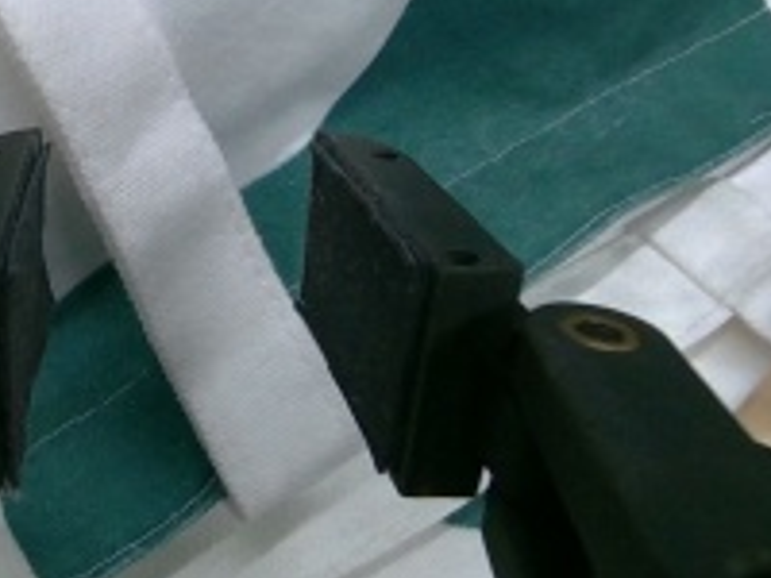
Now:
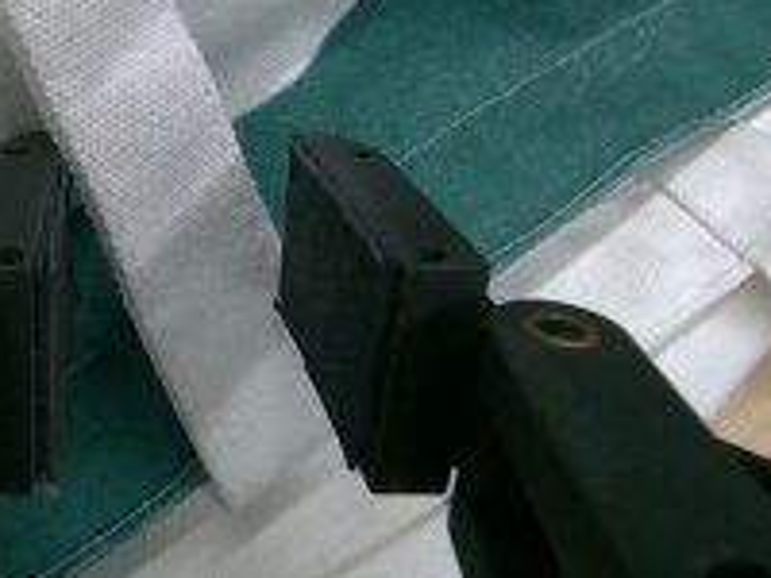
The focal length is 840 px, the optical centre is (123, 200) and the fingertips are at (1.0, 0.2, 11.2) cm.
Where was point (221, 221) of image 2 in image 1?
[231, 270]
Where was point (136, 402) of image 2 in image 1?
[164, 427]
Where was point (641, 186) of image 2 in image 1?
[628, 239]
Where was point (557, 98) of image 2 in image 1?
[541, 160]
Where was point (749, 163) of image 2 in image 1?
[728, 217]
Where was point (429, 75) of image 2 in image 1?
[424, 142]
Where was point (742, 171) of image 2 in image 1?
[721, 224]
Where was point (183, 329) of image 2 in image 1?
[198, 360]
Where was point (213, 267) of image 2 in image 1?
[226, 310]
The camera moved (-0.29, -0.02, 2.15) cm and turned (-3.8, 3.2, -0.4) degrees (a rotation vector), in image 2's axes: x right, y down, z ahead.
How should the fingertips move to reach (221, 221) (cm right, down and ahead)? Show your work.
Match in image 1: (231, 270)
Lens distortion: small
With the camera's turn undone = (231, 270) rotated by (3.8, -3.2, 0.4) degrees = (183, 214)
Parallax in x = 183 − 221 = -38 px
Pixels from centre = 183 − 123 = 60 px
Depth = (focal length × move right − pixels from centre × move ahead) / parallax = (840 × (-0.29) − 60 × 2.15) / (-38) = (-243.6 − 129) / (-38) = -372.6 / (-38) = 9.8 cm
Right of the camera = (x − centre x) × depth / focal length = (221 − 123) × 9.8 / 840 = 1.1 cm
Down from the camera = (y − centre y) × depth / focal length = (221 − 200) × 9.8 / 840 = 0.2 cm
Offset = (right, down, depth) − fingertips = (1.1, 0.2, 9.8) − (1.0, 0.2, 11.2) = (0.1, 0.0, -1.4) cm
Between the fingers? yes
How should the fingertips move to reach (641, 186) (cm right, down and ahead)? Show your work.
Match in image 1: (628, 239)
Lens distortion: small
With the camera's turn undone = (628, 239) rotated by (3.8, -3.2, 0.4) degrees = (566, 186)
Parallax in x = 566 − 641 = -75 px
Pixels from centre = 566 − 123 = 443 px
Depth = (focal length × move right − pixels from centre × move ahead) / parallax = (840 × (-0.29) − 443 × 2.15) / (-75) = (-243.6 − 952.45) / (-75) = -1196.05 / (-75) = 15.9 cm
Right of the camera = (x − centre x) × depth / focal length = (641 − 123) × 15.9 / 840 = 9.8 cm
Down from the camera = (y − centre y) × depth / focal length = (186 − 200) × 15.9 / 840 = -0.3 cm
Offset = (right, down, depth) − fingertips = (9.8, -0.3, 15.9) − (1.0, 0.2, 11.2) = (8.8, -0.5, 4.7) cm
Between the fingers? no
